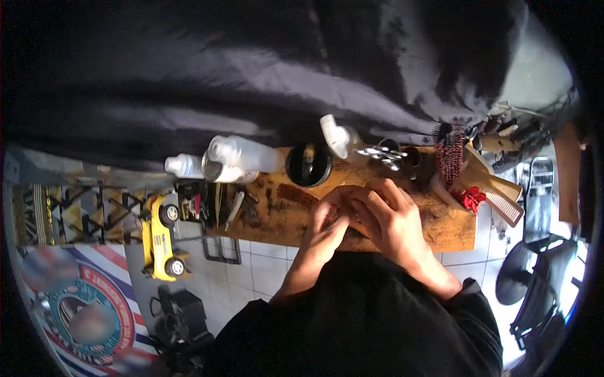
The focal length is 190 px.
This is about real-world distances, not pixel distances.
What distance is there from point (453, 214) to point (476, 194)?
11.4 centimetres

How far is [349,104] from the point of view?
0.222 m

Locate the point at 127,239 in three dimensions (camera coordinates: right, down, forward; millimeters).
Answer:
(-2179, 585, 1677)

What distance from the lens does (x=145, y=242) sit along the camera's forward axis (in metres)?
1.143

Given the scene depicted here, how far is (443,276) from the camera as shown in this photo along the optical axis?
22.5cm

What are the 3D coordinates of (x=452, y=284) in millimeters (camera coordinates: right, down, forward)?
(268, 159, 226)

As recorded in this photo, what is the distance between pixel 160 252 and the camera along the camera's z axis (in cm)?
113.1

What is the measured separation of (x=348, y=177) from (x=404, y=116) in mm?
190

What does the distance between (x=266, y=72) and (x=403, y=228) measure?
0.772 feet

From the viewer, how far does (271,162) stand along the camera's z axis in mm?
474

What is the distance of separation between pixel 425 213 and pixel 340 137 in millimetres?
245

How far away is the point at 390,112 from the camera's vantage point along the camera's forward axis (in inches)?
9.20

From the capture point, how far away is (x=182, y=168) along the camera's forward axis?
448 mm

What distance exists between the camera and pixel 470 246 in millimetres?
274

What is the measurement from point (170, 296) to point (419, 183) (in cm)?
318.7

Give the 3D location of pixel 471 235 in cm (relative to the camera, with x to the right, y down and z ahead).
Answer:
(36.2, 8.9, 27.5)

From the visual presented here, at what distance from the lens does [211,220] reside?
591mm
